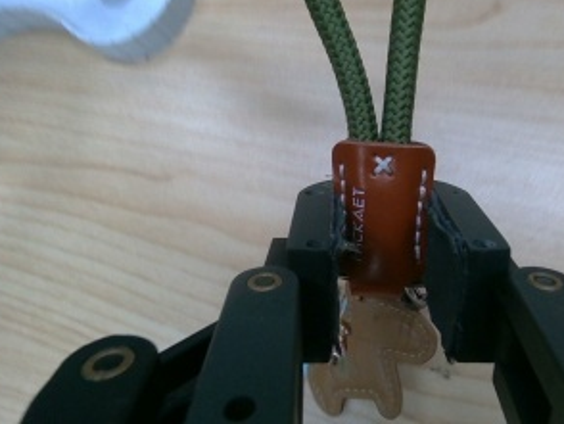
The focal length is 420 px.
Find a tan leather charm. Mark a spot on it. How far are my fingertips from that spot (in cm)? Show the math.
Where the fingertips would meet: pixel (379, 217), depth ≈ 11.2 cm
Tan leather charm: pixel (382, 169), depth ≈ 8.7 cm
Ahead = object depth − fingertip depth = 8.7 − 11.2 = -2.5 cm
Right of the fingertips ≈ -0.1 cm
Down from the fingertips ≈ -1.1 cm
Straight-line distance = √(ahead² + right² + down²) = √((-2.5)² + (-0.1)² + (-1.1)²) = 2.7 cm
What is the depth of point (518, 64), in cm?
16.3
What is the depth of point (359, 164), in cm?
8.7
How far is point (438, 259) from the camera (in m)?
0.086
